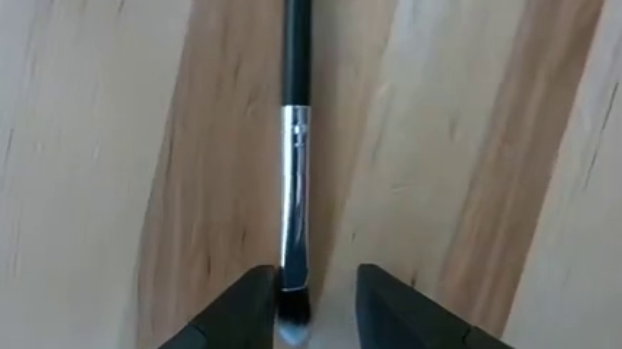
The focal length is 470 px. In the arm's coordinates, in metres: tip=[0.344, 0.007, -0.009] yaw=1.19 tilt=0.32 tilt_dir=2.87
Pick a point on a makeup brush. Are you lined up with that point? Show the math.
Makeup brush: at (296, 161)
Spot straight below the gripper: (323, 290)
Error right in the image ~ -0.006 m
Error up in the image ~ 0.029 m
Image right, in the arm's axes = (cos(yaw), sin(yaw)) = (cos(1.19), sin(1.19)) = (0.372, 0.928)
Image up, in the arm's axes = (-sin(yaw), cos(yaw)) = (-0.928, 0.372)
Move = error right * image right + error up * image up = -0.006 * (0.372, 0.928) + 0.029 * (-0.928, 0.372) = (-0.029, 0.005) m
New position = tip + move = (0.344, 0.007) + (-0.029, 0.005) = (0.315, 0.012) m
Length of the move = sqrt((-0.029)**2 + 0.005**2) = 0.029 m
Lined up (within 0.02 m)? 0.029 >= 0.02, so no
